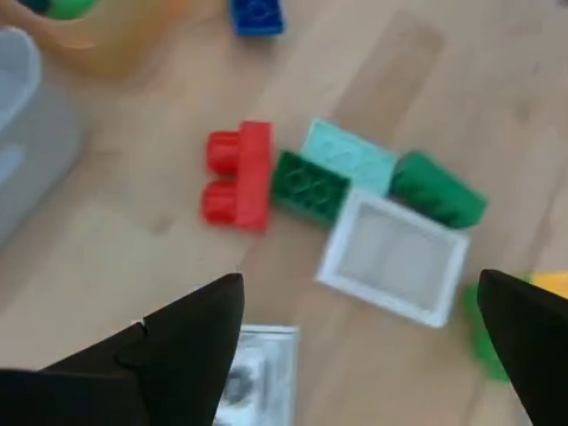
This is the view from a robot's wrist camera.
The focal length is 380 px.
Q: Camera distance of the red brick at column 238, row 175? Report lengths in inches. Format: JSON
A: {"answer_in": 8.7}
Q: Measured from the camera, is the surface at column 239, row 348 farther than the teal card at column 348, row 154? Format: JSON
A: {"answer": false}
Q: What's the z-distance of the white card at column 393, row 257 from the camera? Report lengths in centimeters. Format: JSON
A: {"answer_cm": 24.1}
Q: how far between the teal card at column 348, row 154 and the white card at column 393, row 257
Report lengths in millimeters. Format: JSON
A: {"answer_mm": 75}
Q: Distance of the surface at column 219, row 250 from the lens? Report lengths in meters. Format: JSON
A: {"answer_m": 0.244}
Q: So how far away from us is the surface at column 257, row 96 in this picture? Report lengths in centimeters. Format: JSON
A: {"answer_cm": 26.6}
